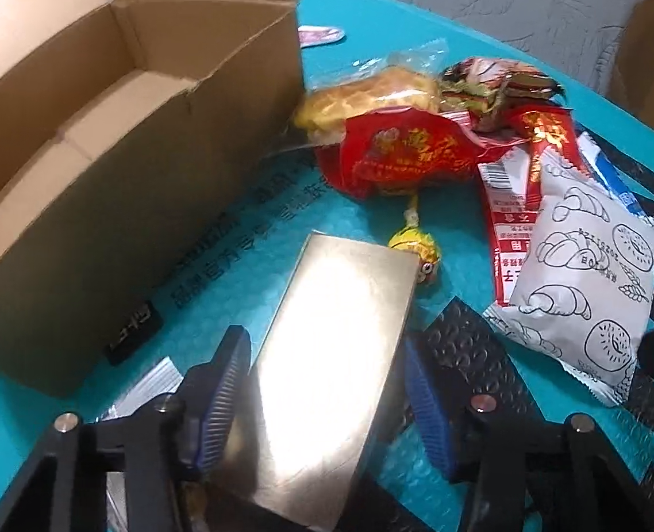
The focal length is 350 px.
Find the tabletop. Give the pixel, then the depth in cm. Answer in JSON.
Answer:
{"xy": [447, 27], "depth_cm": 28.0}

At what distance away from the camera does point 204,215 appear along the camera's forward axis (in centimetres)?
17.2

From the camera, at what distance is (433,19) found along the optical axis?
28.8 centimetres

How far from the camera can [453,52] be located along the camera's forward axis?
10.26 inches

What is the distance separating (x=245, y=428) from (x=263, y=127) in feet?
0.47

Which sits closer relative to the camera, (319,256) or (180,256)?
(319,256)

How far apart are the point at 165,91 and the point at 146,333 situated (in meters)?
0.21

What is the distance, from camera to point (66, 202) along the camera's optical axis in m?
0.10

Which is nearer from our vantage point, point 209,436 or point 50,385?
point 209,436

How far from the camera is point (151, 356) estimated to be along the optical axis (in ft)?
0.49

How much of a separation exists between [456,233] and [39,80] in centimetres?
35.4

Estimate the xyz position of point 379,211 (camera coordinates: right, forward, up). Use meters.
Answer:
(0.027, 0.182, 0.028)

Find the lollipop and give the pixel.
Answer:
[415, 248]

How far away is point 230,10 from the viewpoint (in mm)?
174

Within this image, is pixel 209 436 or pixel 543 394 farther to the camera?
pixel 543 394

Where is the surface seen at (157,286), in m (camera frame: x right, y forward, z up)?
(-0.088, 0.167, -0.012)

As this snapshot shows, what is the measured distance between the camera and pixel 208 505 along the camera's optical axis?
115 mm

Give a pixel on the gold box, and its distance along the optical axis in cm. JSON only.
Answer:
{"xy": [329, 371], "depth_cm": 10.5}

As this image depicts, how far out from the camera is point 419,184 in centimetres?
16.6

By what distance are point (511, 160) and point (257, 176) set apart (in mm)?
152
